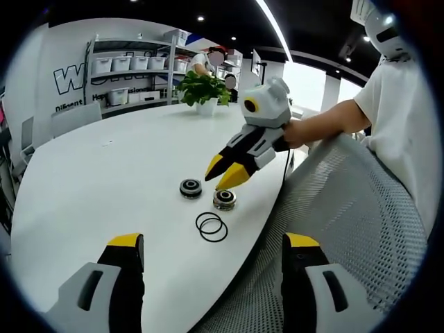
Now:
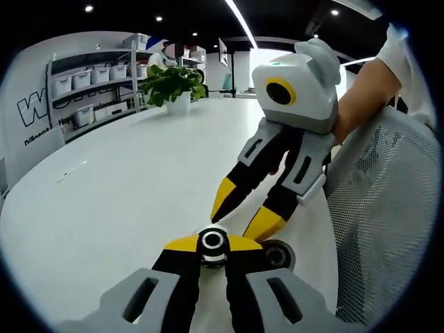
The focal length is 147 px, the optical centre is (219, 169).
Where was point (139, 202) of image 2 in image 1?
[168, 164]
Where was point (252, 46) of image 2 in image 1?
[287, 59]
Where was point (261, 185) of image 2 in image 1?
hidden
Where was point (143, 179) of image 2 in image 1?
[173, 153]
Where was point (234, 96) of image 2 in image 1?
hidden
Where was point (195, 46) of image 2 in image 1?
[233, 50]
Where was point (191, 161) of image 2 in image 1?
[204, 149]
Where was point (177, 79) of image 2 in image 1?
[208, 87]
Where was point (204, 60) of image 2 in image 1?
[239, 65]
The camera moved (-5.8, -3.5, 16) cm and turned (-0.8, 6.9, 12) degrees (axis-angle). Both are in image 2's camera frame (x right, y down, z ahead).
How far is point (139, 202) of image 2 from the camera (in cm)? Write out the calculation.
In image 1: (168, 164)
Lens distortion: too large to triangulate
Depth ≈ 18.6 cm
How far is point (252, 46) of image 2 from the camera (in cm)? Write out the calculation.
In image 1: (287, 59)
Lens distortion: too large to triangulate
Depth ≈ 393.9 cm
